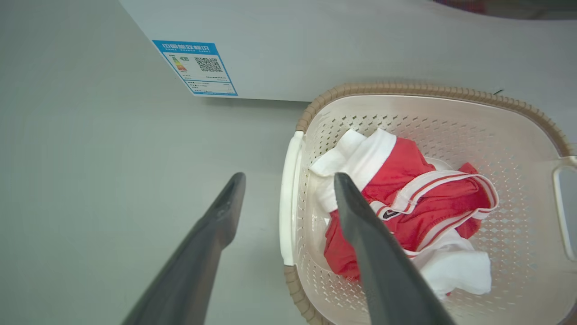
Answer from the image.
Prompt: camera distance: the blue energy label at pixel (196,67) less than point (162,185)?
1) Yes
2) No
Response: 1)

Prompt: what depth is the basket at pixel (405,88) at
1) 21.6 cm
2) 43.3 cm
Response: 1)

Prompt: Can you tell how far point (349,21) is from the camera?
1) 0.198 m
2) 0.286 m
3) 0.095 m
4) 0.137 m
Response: 1)

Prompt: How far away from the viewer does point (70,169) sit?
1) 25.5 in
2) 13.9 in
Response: 2)

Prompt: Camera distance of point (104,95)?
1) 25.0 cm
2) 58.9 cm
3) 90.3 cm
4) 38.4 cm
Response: 4)

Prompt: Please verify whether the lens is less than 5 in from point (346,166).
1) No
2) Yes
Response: 1)

